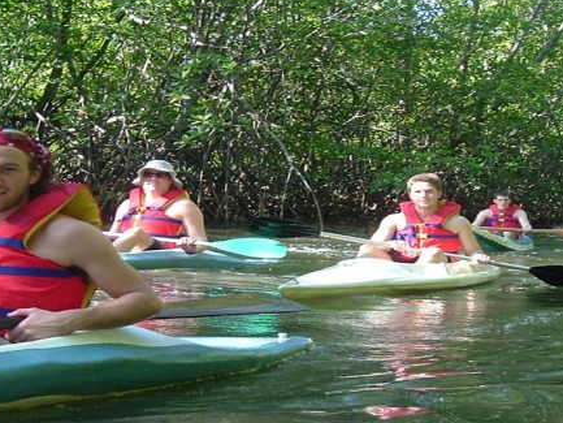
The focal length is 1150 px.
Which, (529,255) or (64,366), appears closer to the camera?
(64,366)

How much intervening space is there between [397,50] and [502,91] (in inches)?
63.7

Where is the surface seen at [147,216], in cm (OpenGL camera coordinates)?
(-94, -4, -803)

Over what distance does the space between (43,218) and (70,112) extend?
10391 millimetres

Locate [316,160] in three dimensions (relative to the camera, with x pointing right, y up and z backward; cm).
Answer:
(48, 70, -1578)

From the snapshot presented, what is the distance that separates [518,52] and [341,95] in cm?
252

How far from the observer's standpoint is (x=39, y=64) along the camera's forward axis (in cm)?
1266

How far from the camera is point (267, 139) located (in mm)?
13742

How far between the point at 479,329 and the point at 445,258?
2158 millimetres

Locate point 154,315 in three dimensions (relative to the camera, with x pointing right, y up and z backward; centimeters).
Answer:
(-40, -32, -357)

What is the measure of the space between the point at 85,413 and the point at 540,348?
2.27m

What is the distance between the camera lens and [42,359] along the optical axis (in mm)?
3334

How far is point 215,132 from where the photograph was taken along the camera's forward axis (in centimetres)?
1249

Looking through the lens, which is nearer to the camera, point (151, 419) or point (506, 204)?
point (151, 419)

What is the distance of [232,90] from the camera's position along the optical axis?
12.6 meters

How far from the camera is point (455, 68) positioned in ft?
48.4

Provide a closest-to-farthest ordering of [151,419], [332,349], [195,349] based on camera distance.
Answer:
[151,419] → [195,349] → [332,349]

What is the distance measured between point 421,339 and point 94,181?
8572 mm

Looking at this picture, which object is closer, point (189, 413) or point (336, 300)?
point (189, 413)

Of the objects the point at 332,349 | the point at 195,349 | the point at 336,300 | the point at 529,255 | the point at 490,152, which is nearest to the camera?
the point at 195,349

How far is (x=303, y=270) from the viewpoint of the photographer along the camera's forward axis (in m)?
8.81

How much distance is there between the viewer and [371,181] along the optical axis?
15.5 m

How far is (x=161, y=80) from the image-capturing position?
13.2 meters
